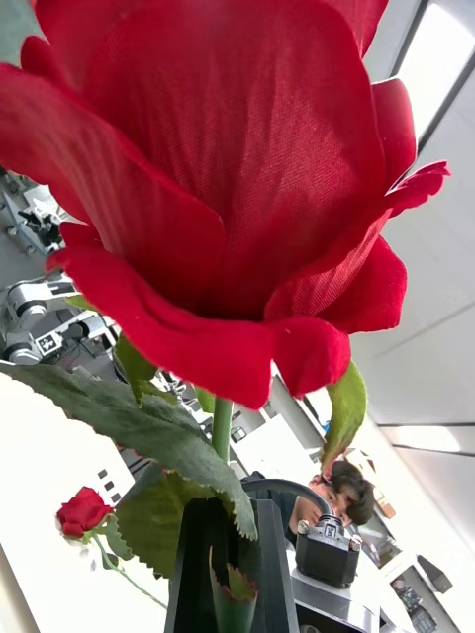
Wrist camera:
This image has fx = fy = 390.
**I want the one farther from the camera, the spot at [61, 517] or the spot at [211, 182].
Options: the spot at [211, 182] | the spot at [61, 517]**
the spot at [61, 517]

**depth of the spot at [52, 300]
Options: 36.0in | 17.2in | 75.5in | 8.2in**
75.5in

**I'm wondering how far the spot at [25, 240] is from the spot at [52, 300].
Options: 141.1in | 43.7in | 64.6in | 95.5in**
141.1in

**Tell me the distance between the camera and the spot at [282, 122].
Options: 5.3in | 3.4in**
3.4in

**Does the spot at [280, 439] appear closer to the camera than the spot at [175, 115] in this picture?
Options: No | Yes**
No

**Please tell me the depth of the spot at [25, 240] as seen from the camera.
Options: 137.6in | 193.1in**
193.1in

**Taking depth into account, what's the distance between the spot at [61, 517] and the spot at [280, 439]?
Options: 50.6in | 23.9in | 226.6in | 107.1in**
107.1in

